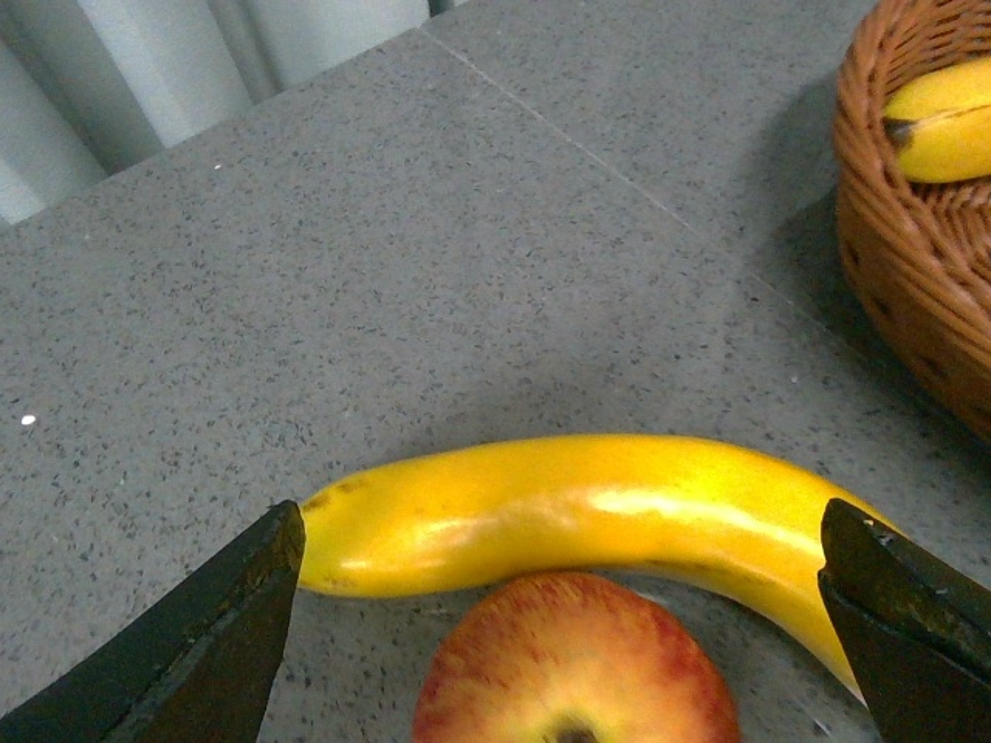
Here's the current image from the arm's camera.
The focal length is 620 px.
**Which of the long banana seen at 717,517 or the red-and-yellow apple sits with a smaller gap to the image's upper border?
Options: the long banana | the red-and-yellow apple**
the long banana

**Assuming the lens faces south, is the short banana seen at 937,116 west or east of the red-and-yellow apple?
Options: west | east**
west

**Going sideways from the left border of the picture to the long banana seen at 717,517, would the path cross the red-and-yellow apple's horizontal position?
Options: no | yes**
yes

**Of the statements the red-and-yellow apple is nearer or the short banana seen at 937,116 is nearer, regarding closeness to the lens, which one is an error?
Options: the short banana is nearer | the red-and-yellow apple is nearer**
the short banana is nearer

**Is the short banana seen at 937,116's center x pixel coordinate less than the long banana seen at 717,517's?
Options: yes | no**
no

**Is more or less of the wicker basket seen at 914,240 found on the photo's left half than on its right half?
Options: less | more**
less

